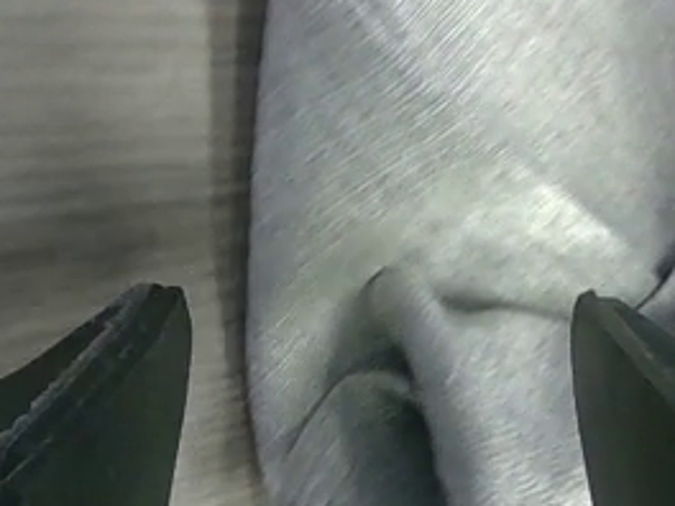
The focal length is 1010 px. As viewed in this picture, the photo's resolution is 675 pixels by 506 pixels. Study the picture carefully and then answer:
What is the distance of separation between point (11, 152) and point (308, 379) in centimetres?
6.7

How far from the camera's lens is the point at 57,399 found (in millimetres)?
100

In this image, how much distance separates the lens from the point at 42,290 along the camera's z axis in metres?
0.152

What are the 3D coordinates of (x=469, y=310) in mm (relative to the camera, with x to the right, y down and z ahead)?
(26, 11, 199)

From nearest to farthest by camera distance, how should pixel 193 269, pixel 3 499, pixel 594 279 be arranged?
pixel 3 499 < pixel 193 269 < pixel 594 279

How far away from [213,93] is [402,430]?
7.1cm

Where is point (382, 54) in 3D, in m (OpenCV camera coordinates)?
(0.008, -0.035, 0.175)

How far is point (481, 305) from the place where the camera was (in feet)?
0.665

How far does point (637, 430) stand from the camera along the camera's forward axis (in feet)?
0.362

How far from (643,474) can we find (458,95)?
0.096 m

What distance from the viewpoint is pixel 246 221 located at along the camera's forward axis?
0.553 feet

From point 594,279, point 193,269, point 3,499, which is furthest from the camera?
point 594,279

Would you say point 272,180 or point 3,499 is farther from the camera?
point 272,180

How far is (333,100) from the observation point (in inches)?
6.79

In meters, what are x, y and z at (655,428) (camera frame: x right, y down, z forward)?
(0.033, 0.018, 0.102)

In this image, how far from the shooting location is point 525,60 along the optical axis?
0.194 m

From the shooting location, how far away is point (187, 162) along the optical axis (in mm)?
160

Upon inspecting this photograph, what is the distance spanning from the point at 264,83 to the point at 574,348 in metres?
0.065

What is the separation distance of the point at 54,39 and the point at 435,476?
0.324 feet

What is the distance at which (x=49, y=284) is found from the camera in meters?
0.153

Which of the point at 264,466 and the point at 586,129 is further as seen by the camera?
the point at 586,129
